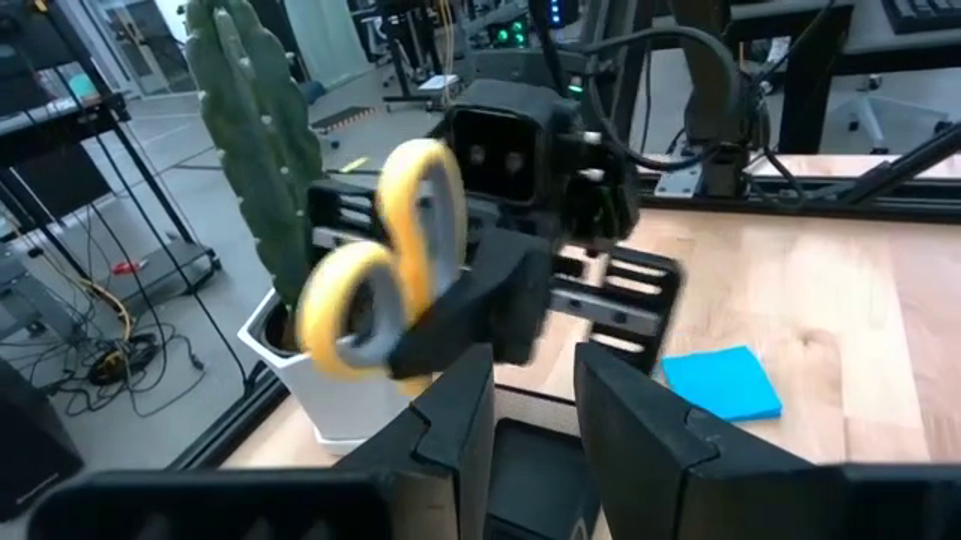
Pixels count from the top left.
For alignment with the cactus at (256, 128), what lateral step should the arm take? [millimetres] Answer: 149 millimetres left
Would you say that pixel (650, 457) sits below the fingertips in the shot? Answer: yes
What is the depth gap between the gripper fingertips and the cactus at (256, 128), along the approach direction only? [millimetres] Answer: about 209 millimetres
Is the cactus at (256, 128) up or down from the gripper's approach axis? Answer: up
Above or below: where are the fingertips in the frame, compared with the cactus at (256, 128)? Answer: below
